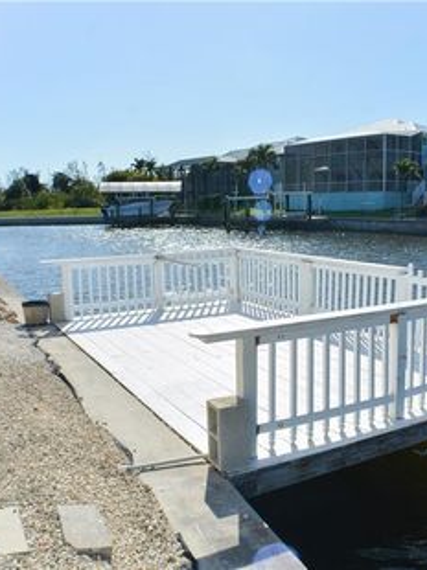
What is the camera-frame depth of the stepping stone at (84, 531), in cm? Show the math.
Edges: (61, 532), (110, 532)
True span parallel to the image plane ≈ 23.4 cm
Span in pixels = 110 − 61 = 49 px
Focal length ≈ 660 px
Distance from the camera = focal length × true span / span in pixels = 660 × 23.4 / 49 = 315.2 cm
